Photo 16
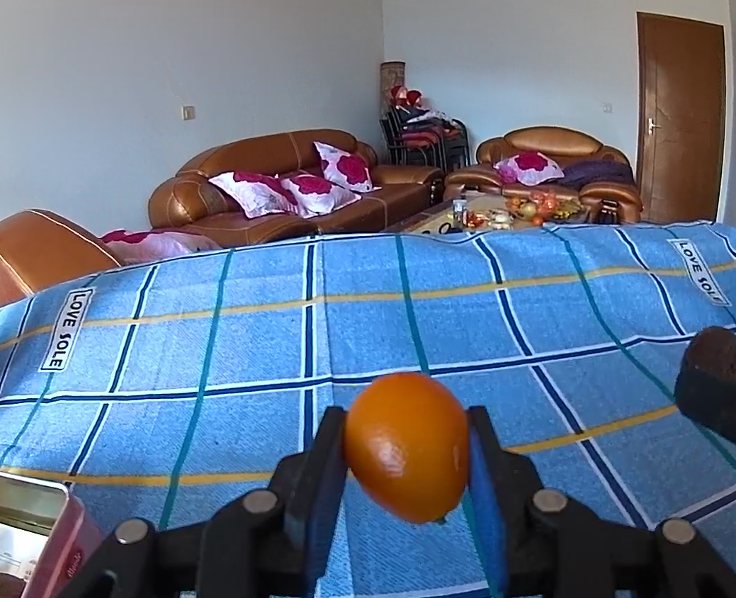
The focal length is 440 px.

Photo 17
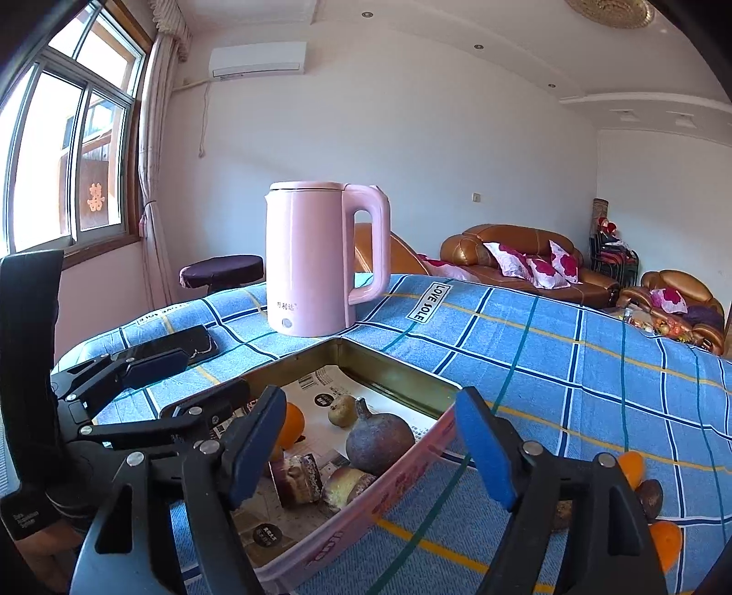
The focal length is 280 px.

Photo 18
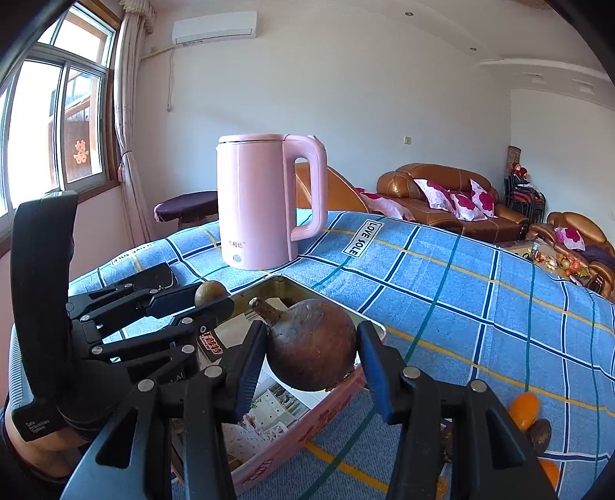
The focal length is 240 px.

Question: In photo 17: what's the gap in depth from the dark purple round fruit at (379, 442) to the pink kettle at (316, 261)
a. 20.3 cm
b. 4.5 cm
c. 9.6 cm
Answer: a

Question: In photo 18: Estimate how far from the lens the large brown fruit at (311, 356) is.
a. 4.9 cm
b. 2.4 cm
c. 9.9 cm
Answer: c

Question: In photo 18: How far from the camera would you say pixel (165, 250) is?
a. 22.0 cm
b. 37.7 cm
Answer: b

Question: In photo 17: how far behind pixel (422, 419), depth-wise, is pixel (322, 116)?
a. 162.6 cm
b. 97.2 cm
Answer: a

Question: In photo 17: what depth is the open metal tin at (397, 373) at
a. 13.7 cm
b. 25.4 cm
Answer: b

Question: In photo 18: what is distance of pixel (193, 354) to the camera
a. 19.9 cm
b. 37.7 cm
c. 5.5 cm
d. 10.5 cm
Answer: d

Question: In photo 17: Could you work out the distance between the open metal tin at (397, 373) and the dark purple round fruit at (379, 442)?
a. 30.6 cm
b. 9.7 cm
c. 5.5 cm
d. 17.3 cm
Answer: b

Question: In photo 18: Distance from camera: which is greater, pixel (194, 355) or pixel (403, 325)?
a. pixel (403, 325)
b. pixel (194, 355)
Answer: a

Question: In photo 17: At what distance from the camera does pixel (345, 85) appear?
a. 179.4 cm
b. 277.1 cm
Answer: a

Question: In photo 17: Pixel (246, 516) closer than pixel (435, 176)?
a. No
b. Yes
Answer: b

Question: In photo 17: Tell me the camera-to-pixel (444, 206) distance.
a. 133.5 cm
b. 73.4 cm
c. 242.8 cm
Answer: c

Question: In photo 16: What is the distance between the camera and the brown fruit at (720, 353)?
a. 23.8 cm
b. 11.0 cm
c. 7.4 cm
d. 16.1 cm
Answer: b

